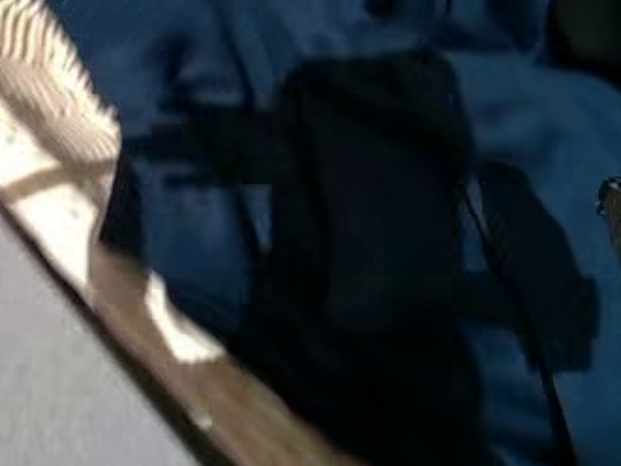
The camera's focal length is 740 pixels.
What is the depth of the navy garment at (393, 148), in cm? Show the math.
True size: about 12.2 cm
Endpoints: (147, 259), (568, 70)
Apparent size = sqrt((568 - 147)^2 + (259 - 70)^2) = 461 px
Distance = focal length * true size / apparent size = 740 * 12.2 / 461 = 19.6 cm
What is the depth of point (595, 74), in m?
0.20
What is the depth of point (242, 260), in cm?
19.3
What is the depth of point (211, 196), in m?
0.19
